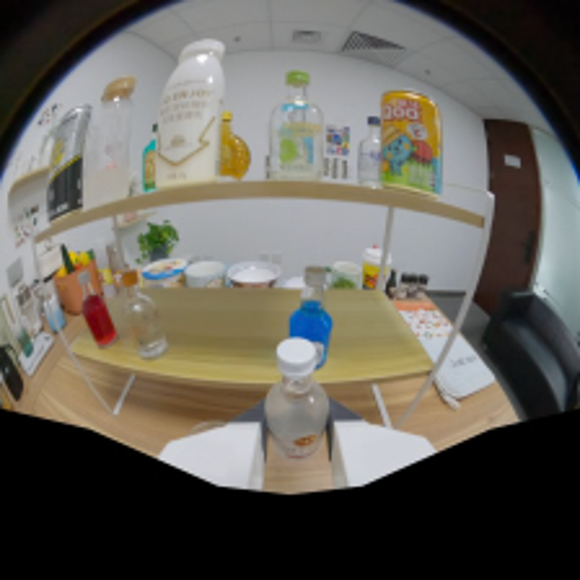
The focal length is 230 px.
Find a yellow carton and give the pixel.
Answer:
(405,135)

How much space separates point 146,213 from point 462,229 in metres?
3.058

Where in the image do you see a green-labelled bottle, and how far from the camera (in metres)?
(296, 130), 0.121 metres

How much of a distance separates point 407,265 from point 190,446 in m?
2.456

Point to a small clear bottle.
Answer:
(296,412)

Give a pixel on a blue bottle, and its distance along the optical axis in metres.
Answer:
(309, 324), 0.191 metres

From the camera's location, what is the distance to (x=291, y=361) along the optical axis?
8.1cm

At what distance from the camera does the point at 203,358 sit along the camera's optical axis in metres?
0.221

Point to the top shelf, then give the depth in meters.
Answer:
[299, 195], 0.124 meters

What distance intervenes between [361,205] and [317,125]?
6.418ft

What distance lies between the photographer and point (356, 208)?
1.871 m

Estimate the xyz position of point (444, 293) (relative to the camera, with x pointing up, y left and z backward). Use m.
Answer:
(-0.028, -1.874, -2.296)

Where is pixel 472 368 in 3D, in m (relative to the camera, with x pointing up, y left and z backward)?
(-0.175, -0.411, -0.358)

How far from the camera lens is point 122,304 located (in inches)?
12.21

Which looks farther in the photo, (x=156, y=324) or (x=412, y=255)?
(x=412, y=255)

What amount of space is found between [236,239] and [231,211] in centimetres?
26.6

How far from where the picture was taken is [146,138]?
3.755ft

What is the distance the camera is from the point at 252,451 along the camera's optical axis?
67mm

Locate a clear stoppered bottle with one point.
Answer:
[143,324]

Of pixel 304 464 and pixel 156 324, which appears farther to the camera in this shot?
pixel 304 464

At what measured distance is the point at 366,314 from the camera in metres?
0.308

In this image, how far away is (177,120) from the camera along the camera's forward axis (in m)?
0.105

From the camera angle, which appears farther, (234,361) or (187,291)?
(187,291)
